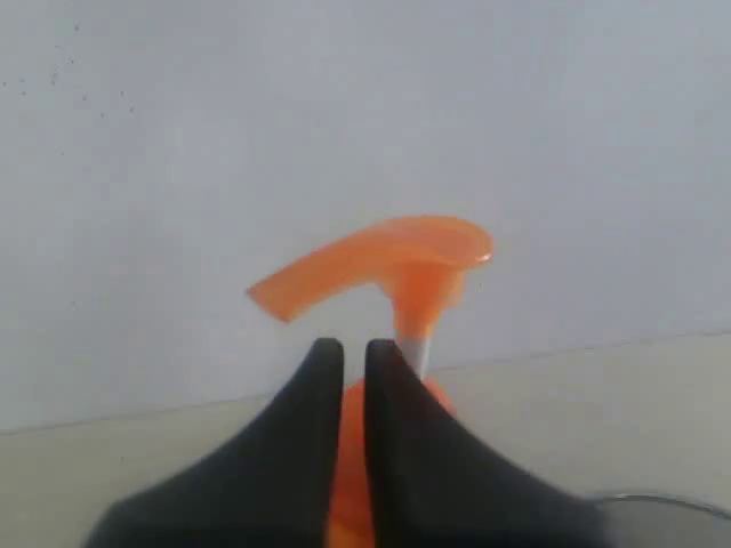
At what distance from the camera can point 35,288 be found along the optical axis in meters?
0.428

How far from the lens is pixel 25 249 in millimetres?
414

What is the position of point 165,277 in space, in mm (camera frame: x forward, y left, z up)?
(460, 161, -24)

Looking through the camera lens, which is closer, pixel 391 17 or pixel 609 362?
pixel 391 17

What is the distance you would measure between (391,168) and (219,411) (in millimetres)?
268

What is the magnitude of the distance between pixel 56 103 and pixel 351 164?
0.719 feet

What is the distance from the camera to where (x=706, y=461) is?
0.498 m

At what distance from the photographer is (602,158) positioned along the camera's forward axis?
22.37 inches

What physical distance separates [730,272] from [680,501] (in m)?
0.456

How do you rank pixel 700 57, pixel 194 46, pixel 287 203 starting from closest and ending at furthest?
pixel 194 46
pixel 287 203
pixel 700 57

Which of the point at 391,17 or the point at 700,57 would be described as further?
the point at 700,57

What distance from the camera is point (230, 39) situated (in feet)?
1.316

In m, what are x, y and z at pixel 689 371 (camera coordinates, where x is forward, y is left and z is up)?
(0.646, -0.370, -0.140)

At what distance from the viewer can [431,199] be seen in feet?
1.710

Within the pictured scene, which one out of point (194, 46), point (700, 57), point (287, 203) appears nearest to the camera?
point (194, 46)

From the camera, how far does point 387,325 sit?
56.5cm

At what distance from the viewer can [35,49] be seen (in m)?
0.364

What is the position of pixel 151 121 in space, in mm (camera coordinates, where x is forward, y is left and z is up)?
(406, 152, 91)

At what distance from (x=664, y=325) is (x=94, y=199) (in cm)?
65.5

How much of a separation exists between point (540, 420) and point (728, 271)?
358 mm

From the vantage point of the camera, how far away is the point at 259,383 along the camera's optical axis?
0.537 m

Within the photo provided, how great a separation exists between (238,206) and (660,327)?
550 millimetres

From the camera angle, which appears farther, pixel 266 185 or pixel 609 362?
pixel 609 362
